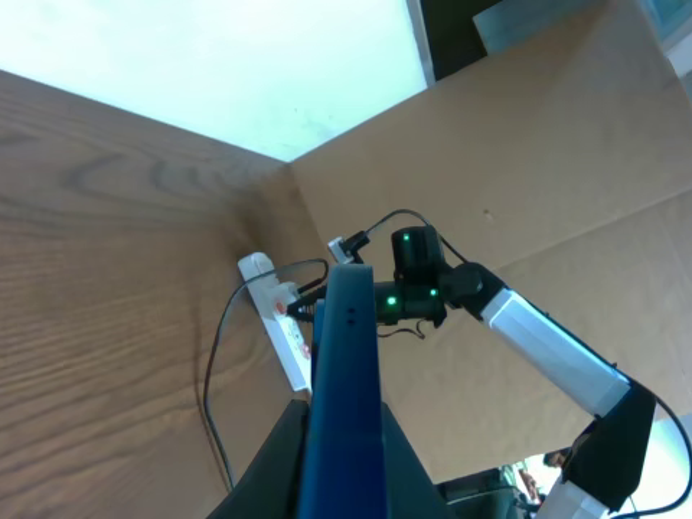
3D distance between the point at (633,413) and the point at (518,237): 21.4 inches
the point at (19,371) to the point at (198,257) straight line: 11.6 inches
farther from camera (the point at (349,492) vs the point at (312,225)): the point at (312,225)
the point at (19,371) distance from viewpoint: 12.6 inches
point-to-point distance the point at (322,237)–the point at (349,492): 41.7 inches
the point at (633,413) distance to camera: 19.5 inches
the point at (518,237) depth from viewpoint: 39.0 inches
